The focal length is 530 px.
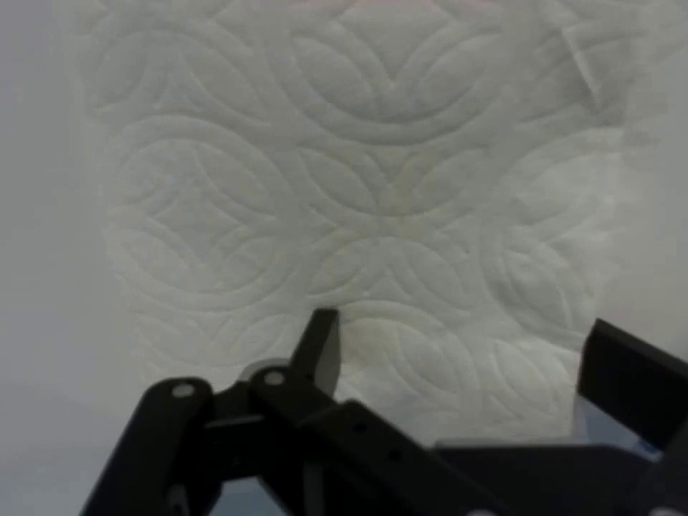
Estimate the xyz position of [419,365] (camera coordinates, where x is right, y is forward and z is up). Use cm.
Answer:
(2.3, 15.9, -3.3)

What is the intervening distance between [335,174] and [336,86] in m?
0.022

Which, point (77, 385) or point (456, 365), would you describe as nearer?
point (456, 365)

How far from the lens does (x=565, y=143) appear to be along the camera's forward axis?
5.18 inches

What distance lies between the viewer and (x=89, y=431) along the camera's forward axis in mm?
193

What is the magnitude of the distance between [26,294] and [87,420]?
0.051 meters

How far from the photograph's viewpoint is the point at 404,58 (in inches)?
5.06

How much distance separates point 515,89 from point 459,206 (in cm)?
3.2

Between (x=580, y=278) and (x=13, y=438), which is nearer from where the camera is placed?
(x=580, y=278)

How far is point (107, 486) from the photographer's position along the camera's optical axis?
0.085 m

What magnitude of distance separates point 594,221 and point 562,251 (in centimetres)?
1.1

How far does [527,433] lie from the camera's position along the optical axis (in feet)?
0.537

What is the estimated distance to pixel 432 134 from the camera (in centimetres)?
13.4

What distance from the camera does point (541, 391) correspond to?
0.515ft

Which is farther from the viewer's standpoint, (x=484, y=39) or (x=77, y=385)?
(x=77, y=385)

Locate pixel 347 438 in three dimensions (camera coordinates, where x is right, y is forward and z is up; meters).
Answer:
(0.001, 0.088, -0.030)

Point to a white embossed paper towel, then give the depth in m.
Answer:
(391,193), 0.141 m

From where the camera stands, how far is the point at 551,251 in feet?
0.460
